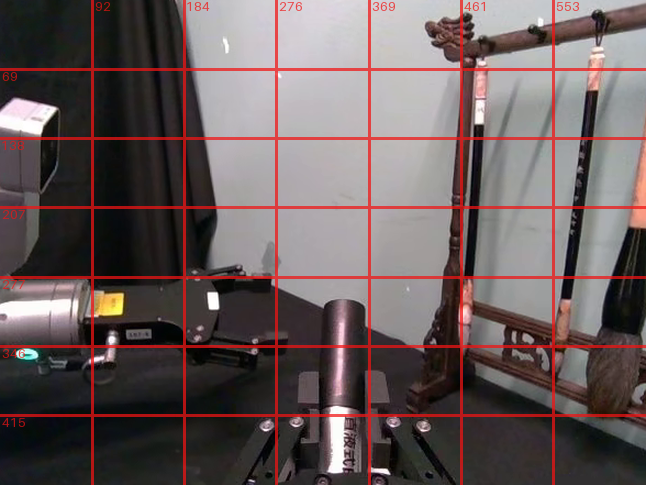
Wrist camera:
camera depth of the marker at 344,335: 0.163 m.
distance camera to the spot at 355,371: 0.157 m.
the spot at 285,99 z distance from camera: 0.698 m.
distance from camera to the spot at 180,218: 0.915 m.
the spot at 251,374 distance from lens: 0.486 m.
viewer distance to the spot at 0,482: 0.327 m.
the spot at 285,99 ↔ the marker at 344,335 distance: 0.601 m.
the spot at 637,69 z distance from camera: 0.330 m.
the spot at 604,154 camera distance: 0.356 m.
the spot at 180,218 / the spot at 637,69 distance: 0.801 m.
